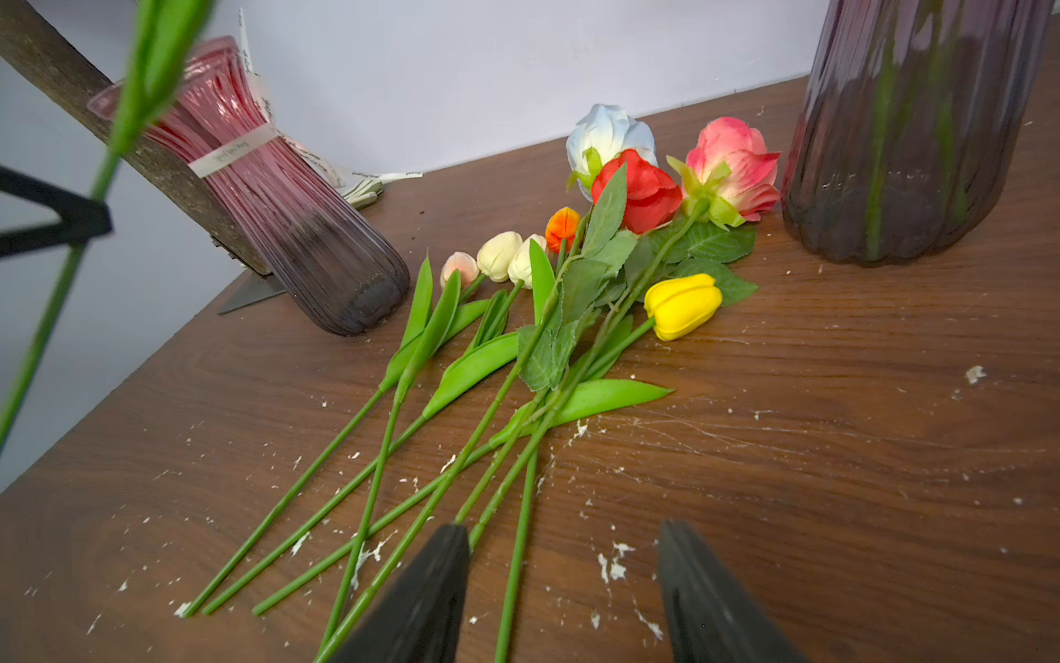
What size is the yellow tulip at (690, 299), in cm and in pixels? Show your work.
Physical size ≈ 4.2 cm
Edges: (653, 316), (718, 288)
Size in the image = √((718 - 653)² + (316 - 288)²) = 71 px
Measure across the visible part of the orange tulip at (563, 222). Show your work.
Physical size ≈ 4.0 cm
Edges: (554, 252), (569, 207)
Size in the image = √((569 - 554)² + (252 - 207)²) = 47 px
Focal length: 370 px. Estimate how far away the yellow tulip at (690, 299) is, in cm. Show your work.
Depth = focal length · physical size / size in the image = 370 · 4.2 / 71 = 21.9 cm
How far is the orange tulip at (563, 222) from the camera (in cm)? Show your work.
Depth = focal length · physical size / size in the image = 370 · 4.0 / 47 = 31.5 cm
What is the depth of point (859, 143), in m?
0.189
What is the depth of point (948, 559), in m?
0.136
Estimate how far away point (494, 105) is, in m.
0.553
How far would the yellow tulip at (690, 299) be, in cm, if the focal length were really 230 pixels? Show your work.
Depth = focal length · physical size / size in the image = 230 · 4.2 / 71 = 13.6 cm
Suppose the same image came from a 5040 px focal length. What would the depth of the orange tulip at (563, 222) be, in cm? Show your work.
Depth = focal length · physical size / size in the image = 5040 · 4.0 / 47 = 428.9 cm
